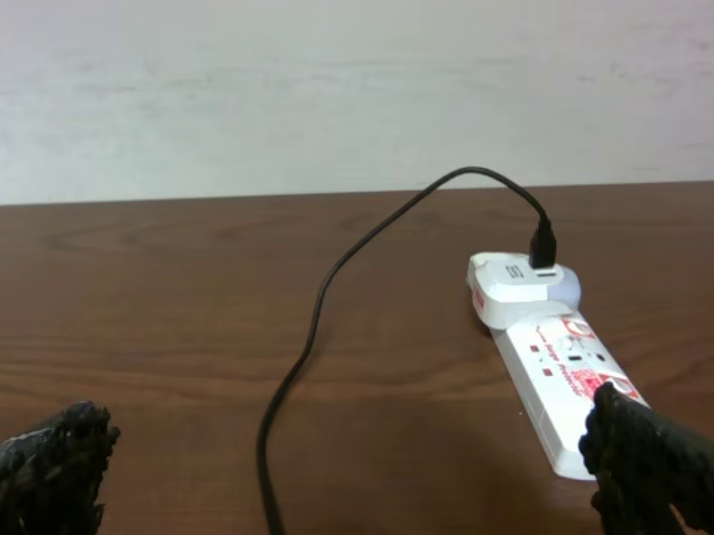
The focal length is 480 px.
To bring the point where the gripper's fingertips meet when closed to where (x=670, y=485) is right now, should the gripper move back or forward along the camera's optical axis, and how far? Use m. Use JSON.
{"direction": "back", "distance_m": 0.020}

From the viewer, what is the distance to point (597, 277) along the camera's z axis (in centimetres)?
44.3

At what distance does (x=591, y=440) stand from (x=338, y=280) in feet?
1.16

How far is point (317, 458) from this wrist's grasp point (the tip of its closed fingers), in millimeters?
202

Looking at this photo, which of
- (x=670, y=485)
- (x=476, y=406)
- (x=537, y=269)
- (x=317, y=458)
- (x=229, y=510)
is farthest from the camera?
(x=537, y=269)

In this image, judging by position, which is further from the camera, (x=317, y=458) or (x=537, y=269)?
(x=537, y=269)

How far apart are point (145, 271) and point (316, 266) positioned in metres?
0.17

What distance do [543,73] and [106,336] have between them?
1.732ft

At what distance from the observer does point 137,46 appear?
0.52 m

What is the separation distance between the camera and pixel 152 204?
0.60 m

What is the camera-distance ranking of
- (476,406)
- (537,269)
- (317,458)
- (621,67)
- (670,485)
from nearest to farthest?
1. (670,485)
2. (317,458)
3. (476,406)
4. (537,269)
5. (621,67)

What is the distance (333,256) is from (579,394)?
0.26 meters

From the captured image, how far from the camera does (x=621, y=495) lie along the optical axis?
8.8 cm

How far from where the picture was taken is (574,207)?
0.57 metres

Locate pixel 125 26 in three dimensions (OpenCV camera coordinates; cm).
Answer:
(-24.9, -26.1, 50.4)

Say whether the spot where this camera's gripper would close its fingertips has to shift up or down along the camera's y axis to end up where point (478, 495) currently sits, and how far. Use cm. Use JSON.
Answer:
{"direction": "down", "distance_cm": 8.8}

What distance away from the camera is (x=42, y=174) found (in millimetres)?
583

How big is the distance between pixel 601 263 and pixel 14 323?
52.6 cm

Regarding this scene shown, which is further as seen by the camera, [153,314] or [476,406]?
[153,314]

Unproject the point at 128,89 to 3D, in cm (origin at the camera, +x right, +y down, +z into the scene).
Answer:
(-26.2, -20.4, 53.7)

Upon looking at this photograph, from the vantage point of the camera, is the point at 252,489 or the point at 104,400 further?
the point at 104,400

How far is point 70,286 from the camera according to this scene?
439mm

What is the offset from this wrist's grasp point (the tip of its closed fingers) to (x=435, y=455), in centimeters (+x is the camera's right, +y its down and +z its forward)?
(5.0, 7.5, 18.8)

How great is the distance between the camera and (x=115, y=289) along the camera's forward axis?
1.429ft

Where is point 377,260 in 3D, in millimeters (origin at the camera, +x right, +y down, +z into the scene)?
(19, -6, 471)

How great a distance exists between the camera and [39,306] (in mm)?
412

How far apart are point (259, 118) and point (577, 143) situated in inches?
15.23
